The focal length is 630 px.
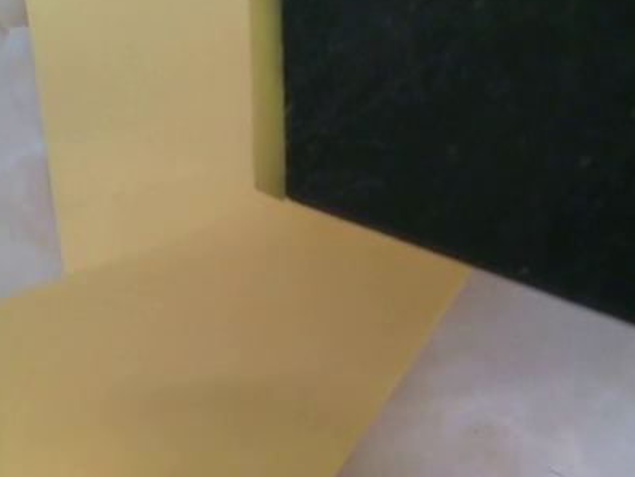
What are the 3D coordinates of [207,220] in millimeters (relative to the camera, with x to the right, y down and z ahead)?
(-22, -3, 123)

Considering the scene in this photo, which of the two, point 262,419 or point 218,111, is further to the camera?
point 218,111

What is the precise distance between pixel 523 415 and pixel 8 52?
0.129 meters

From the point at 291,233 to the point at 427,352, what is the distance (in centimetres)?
3.7

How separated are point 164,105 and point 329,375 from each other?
0.210 feet

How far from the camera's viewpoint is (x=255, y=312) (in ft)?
0.374

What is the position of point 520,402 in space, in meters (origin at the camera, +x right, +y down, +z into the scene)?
(0.039, 0.032, 0.127)

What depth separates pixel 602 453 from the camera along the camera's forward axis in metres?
0.127

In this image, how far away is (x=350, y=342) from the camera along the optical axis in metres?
0.116

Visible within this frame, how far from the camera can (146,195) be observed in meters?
0.127

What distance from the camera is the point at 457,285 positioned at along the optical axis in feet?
0.417

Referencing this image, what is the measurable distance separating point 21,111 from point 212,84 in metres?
0.040

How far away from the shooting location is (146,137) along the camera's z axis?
12.9 centimetres

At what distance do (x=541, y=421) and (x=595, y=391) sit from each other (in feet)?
0.040

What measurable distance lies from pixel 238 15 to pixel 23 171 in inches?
2.15

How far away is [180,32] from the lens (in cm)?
13.3

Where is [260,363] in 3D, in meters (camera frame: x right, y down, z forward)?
(-0.010, 0.022, 0.111)

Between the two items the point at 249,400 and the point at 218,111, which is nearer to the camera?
the point at 249,400

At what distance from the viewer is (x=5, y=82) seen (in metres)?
0.129

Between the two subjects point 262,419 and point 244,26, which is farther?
point 244,26

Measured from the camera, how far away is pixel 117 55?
13.1 cm
